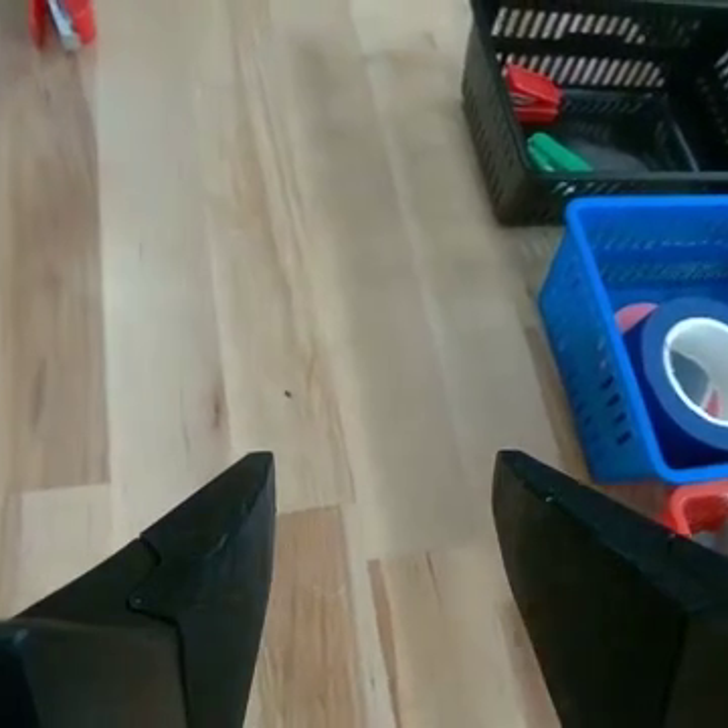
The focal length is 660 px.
### Gripper fixed: must the black bin at (680, 120) move left to align with it?
Yes.

### Robot gripper question: is the blue tape roll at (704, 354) more than 10cm from the fingertips in a straight line?
Yes.

### Down or up — which way should the gripper shift in the frame to approach the black bin at (680, 120)?
Up.

### Relative to where the blue tape roll is, is the black bin at (680, 120) farther from the lens or closer to it?
Farther.

